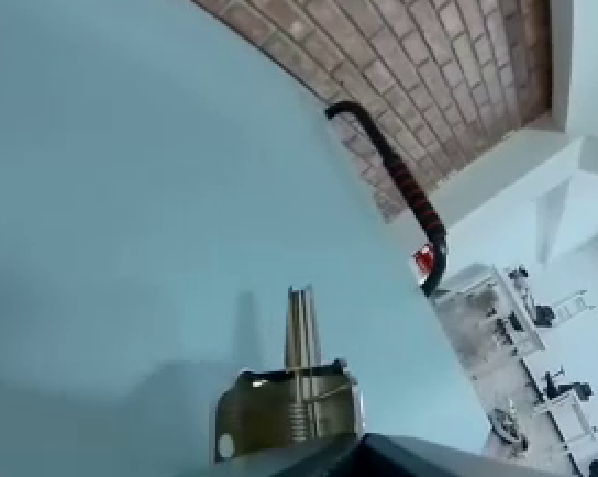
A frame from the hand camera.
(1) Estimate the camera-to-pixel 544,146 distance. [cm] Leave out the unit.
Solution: 114.9
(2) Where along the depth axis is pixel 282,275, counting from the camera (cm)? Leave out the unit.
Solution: 26.9
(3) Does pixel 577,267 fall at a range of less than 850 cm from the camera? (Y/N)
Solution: Y
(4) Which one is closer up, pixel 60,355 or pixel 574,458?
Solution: pixel 60,355
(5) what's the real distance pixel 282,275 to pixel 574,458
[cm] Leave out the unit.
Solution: 685.7
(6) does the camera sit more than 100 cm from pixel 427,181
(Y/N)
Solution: Y
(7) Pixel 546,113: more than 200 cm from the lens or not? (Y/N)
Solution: N
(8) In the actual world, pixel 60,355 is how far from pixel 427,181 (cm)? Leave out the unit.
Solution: 142.8
